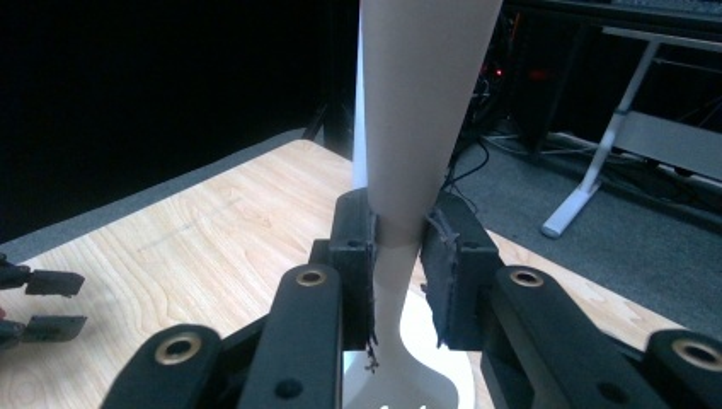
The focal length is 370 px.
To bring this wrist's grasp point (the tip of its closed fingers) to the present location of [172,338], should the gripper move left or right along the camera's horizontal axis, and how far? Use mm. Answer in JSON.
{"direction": "left", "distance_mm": 38}

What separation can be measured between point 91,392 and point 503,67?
193.9cm

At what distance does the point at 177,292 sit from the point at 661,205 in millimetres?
1805

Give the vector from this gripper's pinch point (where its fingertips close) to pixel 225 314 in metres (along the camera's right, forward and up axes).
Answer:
(-0.151, 0.277, -0.110)

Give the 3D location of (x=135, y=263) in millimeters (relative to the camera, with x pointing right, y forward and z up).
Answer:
(-271, 443, -71)

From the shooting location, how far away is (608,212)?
146.4 cm

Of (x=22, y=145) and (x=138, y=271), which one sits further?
(x=22, y=145)

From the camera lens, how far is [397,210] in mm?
86

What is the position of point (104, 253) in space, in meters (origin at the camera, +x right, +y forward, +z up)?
(-0.317, 0.456, -0.061)

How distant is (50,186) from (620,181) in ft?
7.003

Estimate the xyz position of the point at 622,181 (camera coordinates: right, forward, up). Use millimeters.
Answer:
(1156, 1622, 99)

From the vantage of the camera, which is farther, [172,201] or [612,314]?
[172,201]

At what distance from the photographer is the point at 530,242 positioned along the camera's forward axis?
4.334 ft

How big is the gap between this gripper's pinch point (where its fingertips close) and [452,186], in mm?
1529

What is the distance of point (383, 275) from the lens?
104 millimetres

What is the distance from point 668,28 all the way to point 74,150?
153.6 centimetres

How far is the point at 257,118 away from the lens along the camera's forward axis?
1455 millimetres

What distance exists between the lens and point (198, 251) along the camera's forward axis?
462 millimetres

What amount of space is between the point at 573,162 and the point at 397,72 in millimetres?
1981

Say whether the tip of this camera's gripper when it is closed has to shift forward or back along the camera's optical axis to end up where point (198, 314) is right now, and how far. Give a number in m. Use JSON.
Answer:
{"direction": "forward", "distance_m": 0.276}

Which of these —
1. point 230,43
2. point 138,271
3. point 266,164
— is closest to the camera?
point 138,271

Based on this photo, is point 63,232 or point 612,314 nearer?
point 612,314

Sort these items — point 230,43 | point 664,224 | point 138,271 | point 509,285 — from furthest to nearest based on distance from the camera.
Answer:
point 664,224, point 230,43, point 138,271, point 509,285

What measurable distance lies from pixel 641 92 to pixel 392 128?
5.461ft

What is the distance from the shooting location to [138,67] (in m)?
1.100

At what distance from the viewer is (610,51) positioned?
1547 millimetres

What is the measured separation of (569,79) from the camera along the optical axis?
1585 millimetres
